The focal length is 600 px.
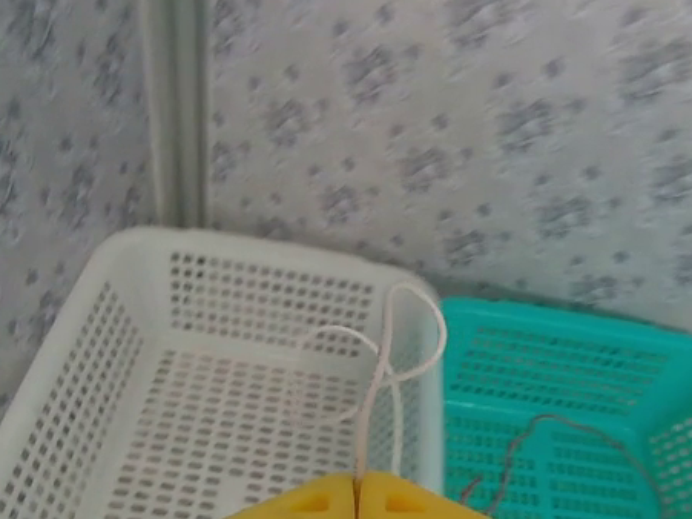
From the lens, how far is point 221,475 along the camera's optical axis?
45.0 cm

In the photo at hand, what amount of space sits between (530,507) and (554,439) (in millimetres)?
71

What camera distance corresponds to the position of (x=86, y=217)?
427mm

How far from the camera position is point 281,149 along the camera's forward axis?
0.507 m

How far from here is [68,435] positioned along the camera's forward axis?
0.401m

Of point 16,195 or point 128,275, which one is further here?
point 128,275

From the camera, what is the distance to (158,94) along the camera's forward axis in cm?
46.1

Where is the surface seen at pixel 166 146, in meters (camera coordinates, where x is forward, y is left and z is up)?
(0.500, 0.148, 0.093)

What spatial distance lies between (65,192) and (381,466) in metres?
0.288

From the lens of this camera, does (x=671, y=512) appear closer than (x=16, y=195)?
No

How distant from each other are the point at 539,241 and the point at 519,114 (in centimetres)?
11.9

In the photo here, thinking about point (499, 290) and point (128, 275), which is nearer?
point (128, 275)

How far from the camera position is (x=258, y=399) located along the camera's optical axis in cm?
49.6

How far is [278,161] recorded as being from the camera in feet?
1.698

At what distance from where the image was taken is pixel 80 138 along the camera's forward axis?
38.7 centimetres

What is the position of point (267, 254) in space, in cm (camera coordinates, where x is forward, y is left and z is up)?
(47.6, 6.2, 0.4)

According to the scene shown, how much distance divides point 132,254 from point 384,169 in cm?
20.9

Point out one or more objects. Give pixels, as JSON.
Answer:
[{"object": "reddish cable", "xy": [505, 472]}, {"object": "white cable", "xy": [388, 352]}]
